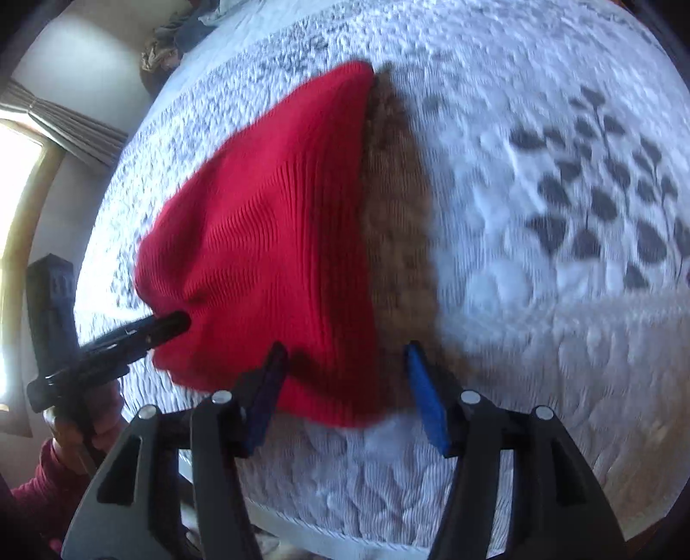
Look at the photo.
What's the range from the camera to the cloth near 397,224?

about 15.0 cm

